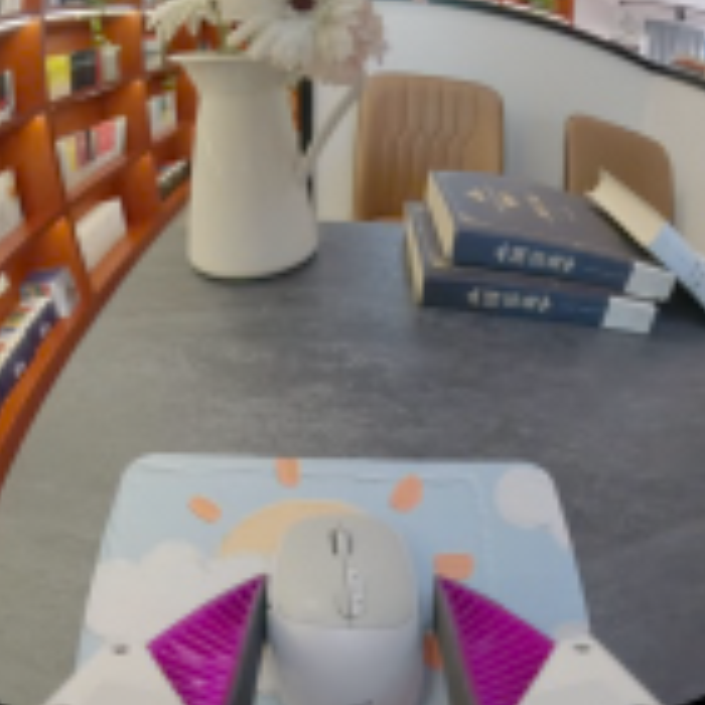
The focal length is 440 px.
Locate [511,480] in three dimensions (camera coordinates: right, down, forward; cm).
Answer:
(9.2, 7.2, 23.5)

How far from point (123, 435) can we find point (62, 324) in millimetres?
1577

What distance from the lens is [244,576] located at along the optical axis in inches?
7.41

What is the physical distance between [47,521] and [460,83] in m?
1.278

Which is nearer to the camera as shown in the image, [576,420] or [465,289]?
[576,420]

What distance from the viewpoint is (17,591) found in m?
0.162

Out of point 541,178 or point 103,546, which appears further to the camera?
point 541,178

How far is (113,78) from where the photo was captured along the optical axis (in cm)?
156.1

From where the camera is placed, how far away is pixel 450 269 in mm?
352

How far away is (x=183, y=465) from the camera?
23.7 centimetres

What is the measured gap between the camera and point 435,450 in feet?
0.826

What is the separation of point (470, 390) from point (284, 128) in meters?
0.258

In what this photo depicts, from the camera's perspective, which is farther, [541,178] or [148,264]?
[541,178]

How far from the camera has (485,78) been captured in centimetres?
109.5

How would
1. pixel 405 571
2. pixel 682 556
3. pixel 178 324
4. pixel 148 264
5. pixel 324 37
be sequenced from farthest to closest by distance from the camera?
pixel 148 264, pixel 178 324, pixel 324 37, pixel 682 556, pixel 405 571

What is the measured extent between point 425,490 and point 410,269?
0.752 ft

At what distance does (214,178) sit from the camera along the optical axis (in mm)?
342

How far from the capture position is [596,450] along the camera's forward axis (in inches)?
10.01

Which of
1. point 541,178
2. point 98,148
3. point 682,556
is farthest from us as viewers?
point 98,148

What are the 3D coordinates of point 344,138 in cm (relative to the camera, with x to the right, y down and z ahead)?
(-2.0, -66.9, 125.5)

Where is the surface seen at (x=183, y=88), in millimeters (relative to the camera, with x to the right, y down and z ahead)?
(-1069, -1780, 2337)

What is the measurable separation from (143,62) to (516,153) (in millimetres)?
1766

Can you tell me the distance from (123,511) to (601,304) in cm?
40.2
